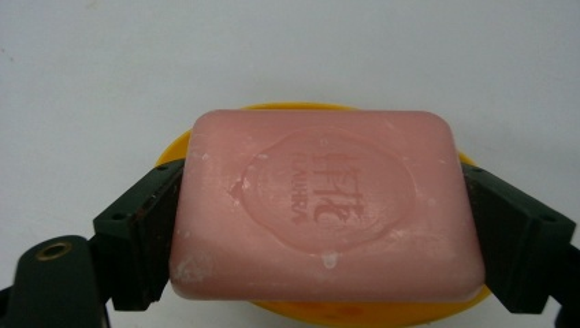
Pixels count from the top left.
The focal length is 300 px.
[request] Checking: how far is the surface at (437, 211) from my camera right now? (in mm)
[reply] 72mm or so.
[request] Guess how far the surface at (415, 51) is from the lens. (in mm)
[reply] It's about 189mm away.
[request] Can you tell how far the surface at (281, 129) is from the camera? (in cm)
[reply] It's about 8.1cm away.
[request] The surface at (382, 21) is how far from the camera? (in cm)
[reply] Around 19.9cm.
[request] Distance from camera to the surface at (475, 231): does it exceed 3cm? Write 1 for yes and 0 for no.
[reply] 1
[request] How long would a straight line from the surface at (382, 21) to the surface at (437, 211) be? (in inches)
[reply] 6.6in or so.
